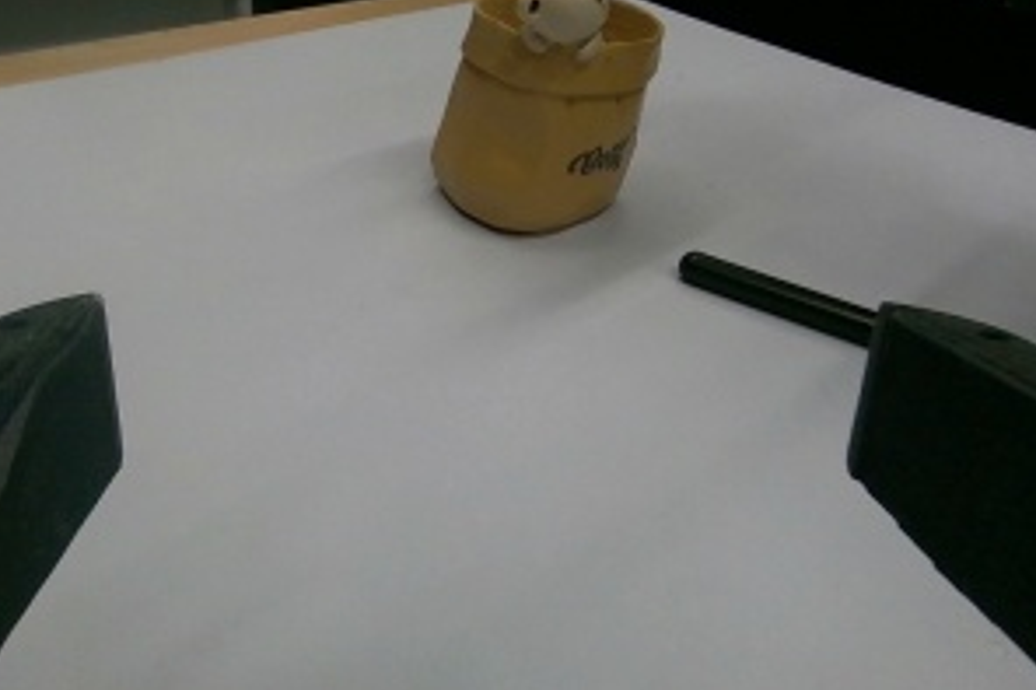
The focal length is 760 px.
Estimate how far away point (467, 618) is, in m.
0.172
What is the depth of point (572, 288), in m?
0.281
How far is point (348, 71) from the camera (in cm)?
43.5
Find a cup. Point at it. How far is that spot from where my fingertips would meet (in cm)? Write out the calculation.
Where the fingertips would meet: pixel (472, 339), depth ≈ 11.4 cm
Cup: pixel (547, 131), depth ≈ 27.8 cm
Ahead = object depth − fingertip depth = 27.8 − 11.4 = 16.4 cm
Right of the fingertips ≈ 4.2 cm
Down from the fingertips ≈ -6.5 cm
Straight-line distance = √(ahead² + right² + down²) = √(16.4² + 4.2² + (-6.5)²) = 18.1 cm
